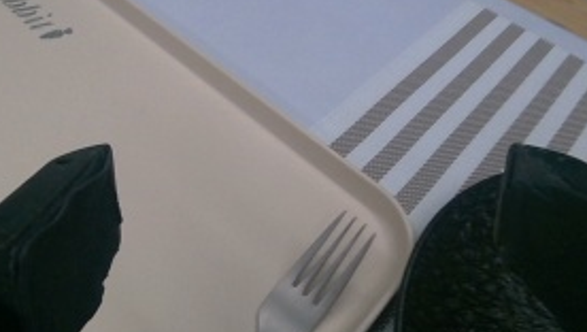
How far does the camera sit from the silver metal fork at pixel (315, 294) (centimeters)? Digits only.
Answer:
21.1
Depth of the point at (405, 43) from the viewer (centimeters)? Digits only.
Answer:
32.6
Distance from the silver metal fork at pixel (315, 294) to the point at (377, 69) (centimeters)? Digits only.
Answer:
16.1
